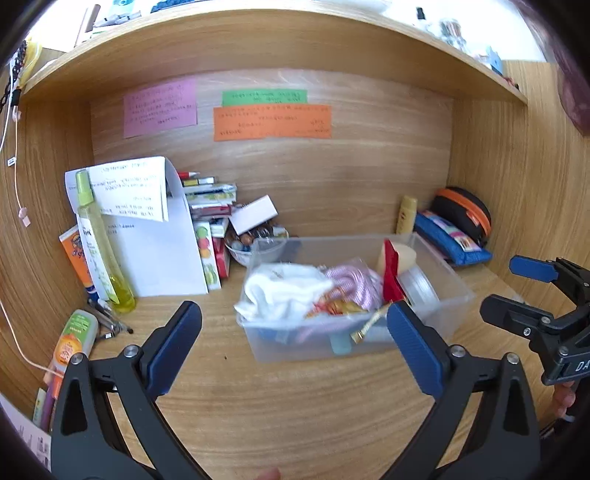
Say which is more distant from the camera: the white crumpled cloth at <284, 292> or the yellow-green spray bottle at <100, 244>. The yellow-green spray bottle
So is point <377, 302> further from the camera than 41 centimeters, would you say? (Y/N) N
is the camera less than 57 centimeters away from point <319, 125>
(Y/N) Y
